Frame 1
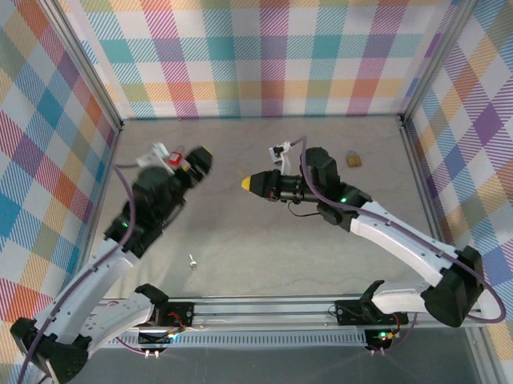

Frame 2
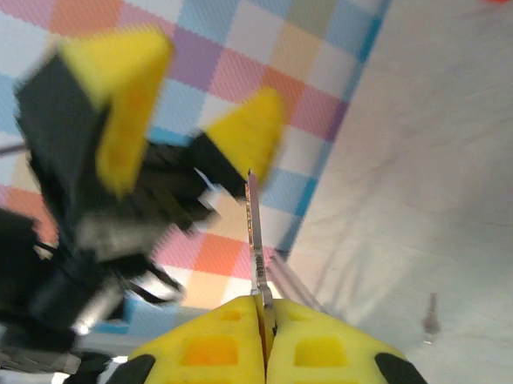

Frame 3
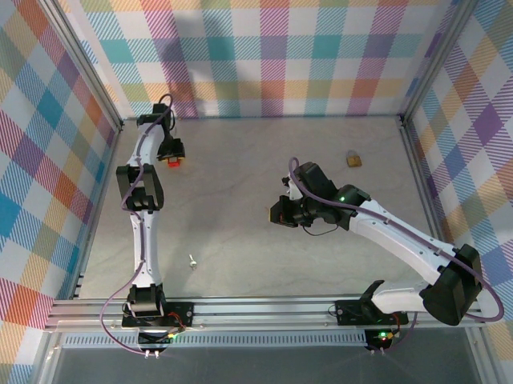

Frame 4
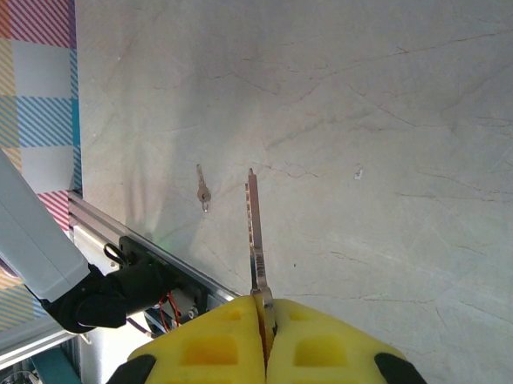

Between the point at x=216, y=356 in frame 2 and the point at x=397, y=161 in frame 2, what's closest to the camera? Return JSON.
{"value": "point at x=216, y=356 in frame 2"}

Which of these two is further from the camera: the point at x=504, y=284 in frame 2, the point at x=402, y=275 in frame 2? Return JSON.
{"value": "point at x=402, y=275 in frame 2"}

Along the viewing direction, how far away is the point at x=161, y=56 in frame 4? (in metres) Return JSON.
{"value_m": 0.409}

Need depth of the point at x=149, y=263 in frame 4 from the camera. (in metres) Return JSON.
{"value_m": 0.472}

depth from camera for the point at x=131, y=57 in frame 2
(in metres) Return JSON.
{"value_m": 0.123}

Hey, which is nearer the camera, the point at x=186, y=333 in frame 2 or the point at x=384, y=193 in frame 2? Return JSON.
{"value": "point at x=186, y=333 in frame 2"}

